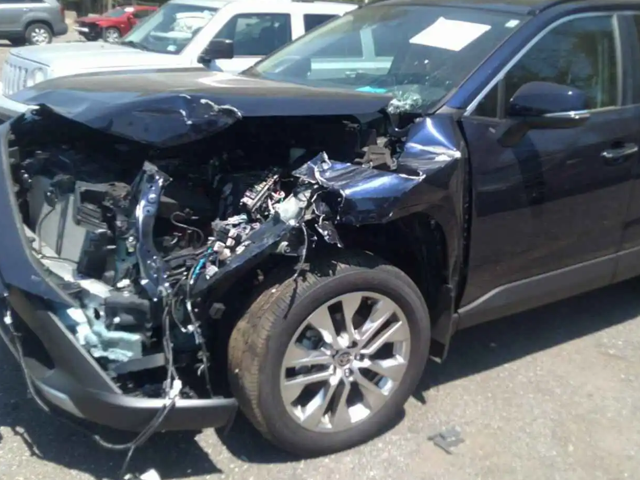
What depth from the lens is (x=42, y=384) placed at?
10.5 feet

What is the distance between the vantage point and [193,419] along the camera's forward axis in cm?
321

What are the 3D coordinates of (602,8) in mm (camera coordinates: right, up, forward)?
(1473, 1211, 4427)

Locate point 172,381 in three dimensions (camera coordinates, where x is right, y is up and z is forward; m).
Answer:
(-0.54, -0.51, 3.22)

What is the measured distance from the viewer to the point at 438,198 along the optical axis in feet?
11.7

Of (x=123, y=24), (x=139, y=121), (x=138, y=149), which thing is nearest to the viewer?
(x=139, y=121)

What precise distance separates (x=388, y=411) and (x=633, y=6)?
2594 mm

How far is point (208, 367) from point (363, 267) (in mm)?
734

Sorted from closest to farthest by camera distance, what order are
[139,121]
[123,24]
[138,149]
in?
[139,121], [138,149], [123,24]

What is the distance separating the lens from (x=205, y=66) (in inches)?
318

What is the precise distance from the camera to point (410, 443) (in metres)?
3.77

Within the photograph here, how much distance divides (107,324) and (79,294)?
17 cm

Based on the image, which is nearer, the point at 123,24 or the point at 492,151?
the point at 492,151

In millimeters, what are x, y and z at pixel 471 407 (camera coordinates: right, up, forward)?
(717, -790, 4098)

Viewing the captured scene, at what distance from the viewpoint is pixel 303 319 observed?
3.37 m

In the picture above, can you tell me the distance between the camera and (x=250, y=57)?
8.80m

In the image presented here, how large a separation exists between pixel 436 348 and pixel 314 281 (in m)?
0.85

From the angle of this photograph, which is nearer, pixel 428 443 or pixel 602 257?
pixel 428 443

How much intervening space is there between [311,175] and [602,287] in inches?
83.5

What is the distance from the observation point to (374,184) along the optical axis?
339 cm

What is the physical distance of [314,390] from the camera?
3.60m

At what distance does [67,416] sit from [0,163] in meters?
1.14

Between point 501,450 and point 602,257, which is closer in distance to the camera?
point 501,450
